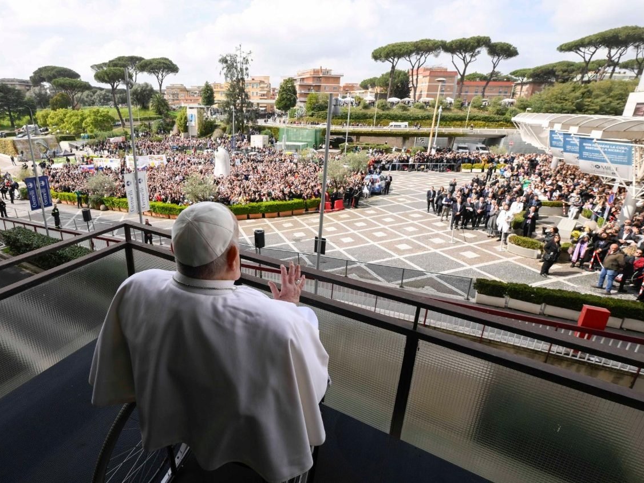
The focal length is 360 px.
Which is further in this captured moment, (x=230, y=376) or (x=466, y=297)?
(x=466, y=297)

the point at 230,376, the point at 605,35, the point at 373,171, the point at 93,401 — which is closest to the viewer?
the point at 230,376

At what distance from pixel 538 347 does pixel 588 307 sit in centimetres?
143

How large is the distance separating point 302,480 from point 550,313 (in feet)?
29.7

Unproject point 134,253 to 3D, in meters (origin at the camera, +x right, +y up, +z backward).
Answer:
(-1.71, -0.11, -3.21)

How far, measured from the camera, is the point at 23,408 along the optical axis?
254 cm

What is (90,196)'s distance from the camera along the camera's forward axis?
2202cm

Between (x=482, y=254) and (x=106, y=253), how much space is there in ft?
41.4

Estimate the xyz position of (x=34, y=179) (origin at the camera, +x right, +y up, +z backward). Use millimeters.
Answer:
(-11466, 2479, -13889)

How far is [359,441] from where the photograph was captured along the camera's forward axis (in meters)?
2.45

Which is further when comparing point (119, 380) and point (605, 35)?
point (605, 35)

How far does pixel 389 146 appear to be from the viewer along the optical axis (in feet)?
170

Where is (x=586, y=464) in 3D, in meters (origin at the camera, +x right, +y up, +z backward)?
(1.27, -1.08, -1.80)

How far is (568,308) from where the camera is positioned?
8745 mm

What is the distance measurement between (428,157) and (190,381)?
35.4 m

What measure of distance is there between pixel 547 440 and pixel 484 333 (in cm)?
392

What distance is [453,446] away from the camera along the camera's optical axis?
7.44 ft

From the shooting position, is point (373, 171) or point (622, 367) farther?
point (373, 171)

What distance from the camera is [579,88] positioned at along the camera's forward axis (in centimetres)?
5213

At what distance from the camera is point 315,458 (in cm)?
216

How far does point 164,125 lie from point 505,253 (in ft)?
215

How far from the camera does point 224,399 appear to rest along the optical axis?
1148 mm

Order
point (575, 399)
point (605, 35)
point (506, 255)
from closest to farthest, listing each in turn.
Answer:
1. point (575, 399)
2. point (506, 255)
3. point (605, 35)
